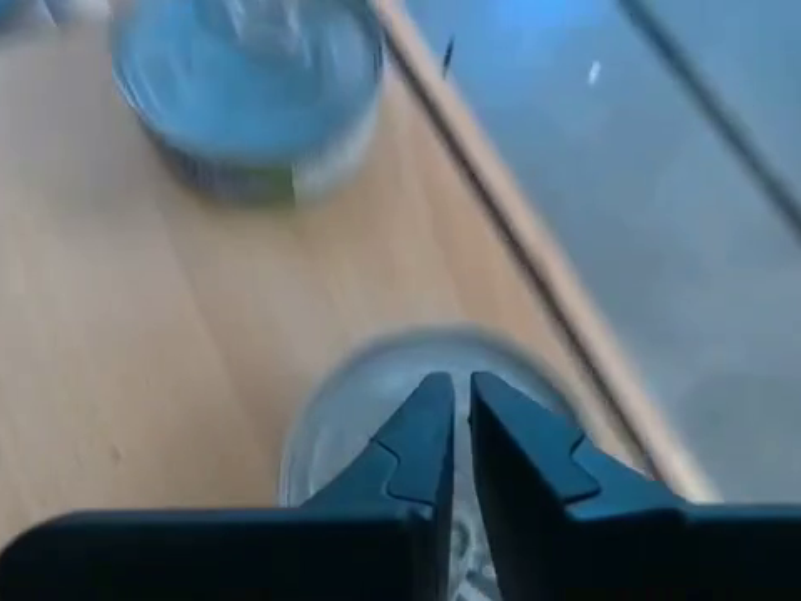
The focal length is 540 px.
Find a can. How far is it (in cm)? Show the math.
Position in the image: (247, 74)
Edges: (125, 101), (377, 101)
Span in the image = 377 - 125 = 252 px
Physical span: about 7.7 cm
Depth = focal length * physical span / span in the image = 540 * 7.7 / 252 = 16.5 cm
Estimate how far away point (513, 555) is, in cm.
7.6
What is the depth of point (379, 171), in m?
0.208
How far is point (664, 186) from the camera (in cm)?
133.2
